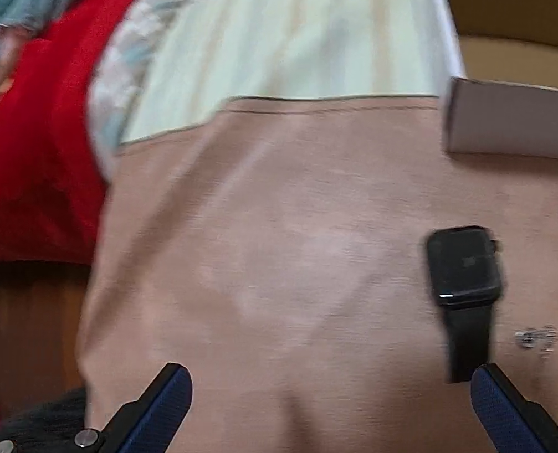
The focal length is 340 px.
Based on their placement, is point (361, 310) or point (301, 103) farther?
point (301, 103)

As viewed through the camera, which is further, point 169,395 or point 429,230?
point 429,230

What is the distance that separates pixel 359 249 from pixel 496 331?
9.2 centimetres

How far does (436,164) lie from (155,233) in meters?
0.196

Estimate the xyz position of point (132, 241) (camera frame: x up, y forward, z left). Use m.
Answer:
(-0.009, 0.239, 0.111)

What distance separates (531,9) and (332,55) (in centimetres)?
16.4

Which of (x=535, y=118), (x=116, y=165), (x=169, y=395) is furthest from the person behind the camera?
(x=116, y=165)

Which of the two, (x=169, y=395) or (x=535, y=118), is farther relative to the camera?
(x=535, y=118)

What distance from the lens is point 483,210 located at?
17.2 centimetres

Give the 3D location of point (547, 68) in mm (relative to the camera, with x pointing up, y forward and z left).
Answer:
(132, 179, -196)

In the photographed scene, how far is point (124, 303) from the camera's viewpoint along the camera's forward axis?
0.235 metres

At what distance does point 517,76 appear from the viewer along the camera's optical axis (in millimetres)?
187

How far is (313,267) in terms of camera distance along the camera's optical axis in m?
0.196

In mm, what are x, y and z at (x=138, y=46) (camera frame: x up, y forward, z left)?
(198, 313, 158)

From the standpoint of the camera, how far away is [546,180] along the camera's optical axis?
16.2cm

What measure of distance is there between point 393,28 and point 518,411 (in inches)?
10.74

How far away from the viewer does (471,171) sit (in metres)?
0.181

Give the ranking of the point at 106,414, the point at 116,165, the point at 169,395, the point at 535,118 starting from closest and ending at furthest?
1. the point at 169,395
2. the point at 535,118
3. the point at 106,414
4. the point at 116,165

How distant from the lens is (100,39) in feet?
0.996

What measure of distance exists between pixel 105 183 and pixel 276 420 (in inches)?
11.13

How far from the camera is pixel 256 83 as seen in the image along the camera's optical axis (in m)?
0.242

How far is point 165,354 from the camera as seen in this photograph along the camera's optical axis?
0.212 meters

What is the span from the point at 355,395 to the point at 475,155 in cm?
16.1
